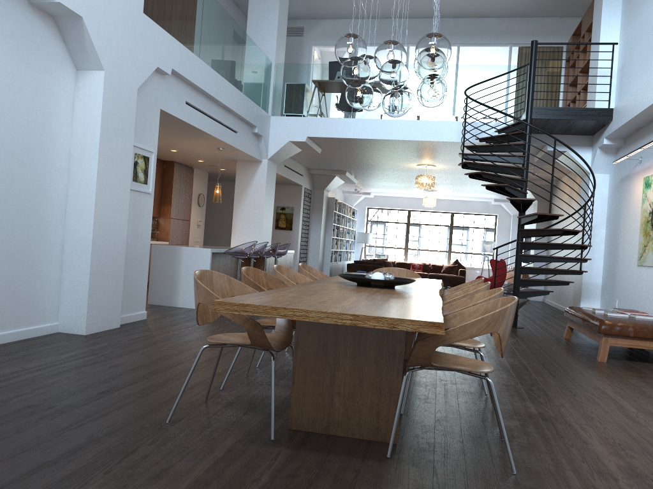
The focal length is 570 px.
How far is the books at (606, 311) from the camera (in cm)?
694.3
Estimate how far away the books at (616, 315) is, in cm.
667.2
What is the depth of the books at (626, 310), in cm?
722.5
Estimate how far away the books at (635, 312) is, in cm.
691.5
